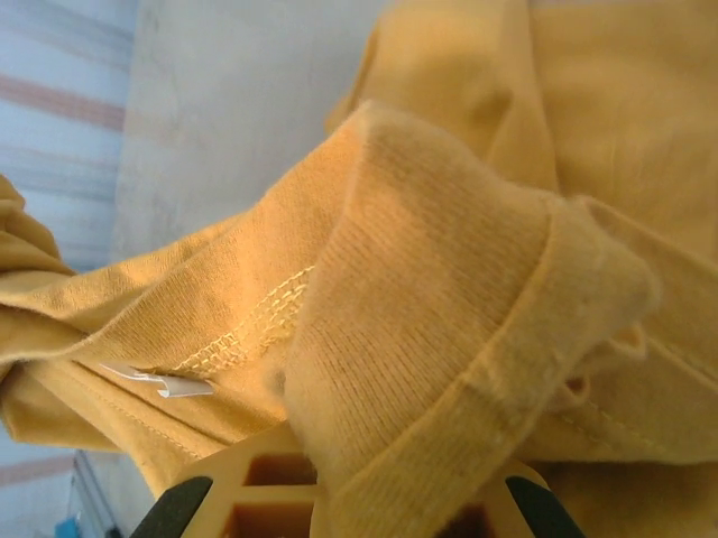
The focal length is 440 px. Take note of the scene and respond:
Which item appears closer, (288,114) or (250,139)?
(288,114)

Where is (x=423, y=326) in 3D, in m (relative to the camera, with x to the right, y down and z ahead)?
(0.010, 0.009, 0.067)

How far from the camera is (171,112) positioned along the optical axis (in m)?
0.46

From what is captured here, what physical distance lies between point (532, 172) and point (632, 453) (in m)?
0.09

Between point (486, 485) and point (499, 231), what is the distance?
0.04 meters

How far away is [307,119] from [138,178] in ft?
1.11

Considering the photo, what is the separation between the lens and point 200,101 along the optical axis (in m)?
0.41

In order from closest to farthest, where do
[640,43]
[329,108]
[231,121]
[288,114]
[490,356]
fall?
[490,356] → [640,43] → [329,108] → [288,114] → [231,121]

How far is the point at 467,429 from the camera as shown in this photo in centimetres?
6.2

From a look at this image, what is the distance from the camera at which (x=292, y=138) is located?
0.29 m

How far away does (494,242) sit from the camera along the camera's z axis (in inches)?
2.57

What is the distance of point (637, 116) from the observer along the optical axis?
0.462ft

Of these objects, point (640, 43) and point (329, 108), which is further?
point (329, 108)

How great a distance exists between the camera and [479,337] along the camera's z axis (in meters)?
0.06

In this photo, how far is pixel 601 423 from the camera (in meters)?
0.10

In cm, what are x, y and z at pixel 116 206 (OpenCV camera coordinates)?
(-32.4, -8.0, 59.2)

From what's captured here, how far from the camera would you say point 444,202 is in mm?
68

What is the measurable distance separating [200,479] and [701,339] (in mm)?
122

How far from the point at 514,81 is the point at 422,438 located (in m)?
0.14

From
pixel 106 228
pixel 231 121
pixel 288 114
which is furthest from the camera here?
pixel 106 228

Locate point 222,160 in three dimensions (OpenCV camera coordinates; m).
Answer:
(-0.111, -0.087, 0.365)

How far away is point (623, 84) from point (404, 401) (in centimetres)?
14.0

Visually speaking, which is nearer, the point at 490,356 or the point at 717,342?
the point at 490,356
